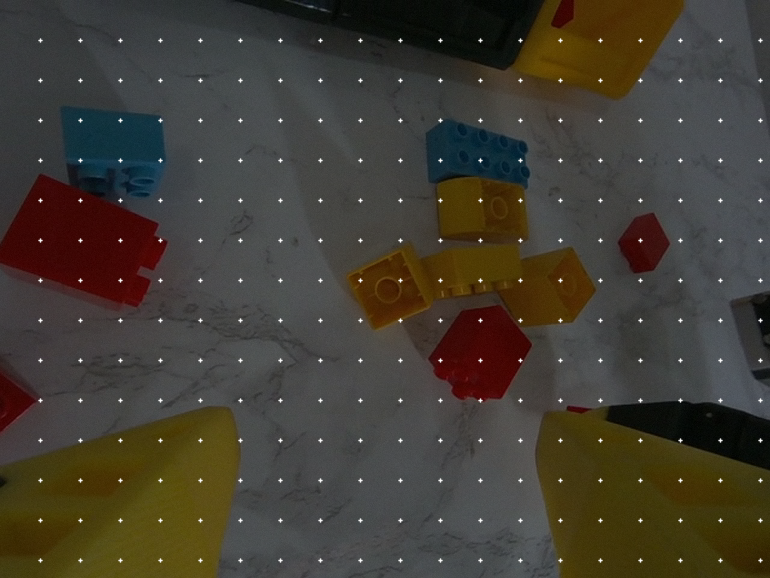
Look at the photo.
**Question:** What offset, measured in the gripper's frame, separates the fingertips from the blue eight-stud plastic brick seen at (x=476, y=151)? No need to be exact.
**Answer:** right 5 cm, up 1 cm and forward 21 cm

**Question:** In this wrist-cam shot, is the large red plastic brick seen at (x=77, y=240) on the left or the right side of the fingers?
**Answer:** left

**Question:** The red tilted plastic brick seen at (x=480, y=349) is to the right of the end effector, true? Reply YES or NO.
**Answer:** YES

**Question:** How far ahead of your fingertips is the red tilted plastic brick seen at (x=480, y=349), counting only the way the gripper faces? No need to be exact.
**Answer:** 12 cm

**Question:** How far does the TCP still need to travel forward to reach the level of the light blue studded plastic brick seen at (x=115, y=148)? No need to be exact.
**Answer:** 10 cm

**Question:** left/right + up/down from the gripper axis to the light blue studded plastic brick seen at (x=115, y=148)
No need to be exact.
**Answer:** left 10 cm and up 3 cm

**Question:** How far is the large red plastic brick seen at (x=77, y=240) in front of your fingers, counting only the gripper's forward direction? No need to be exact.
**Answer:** 7 cm

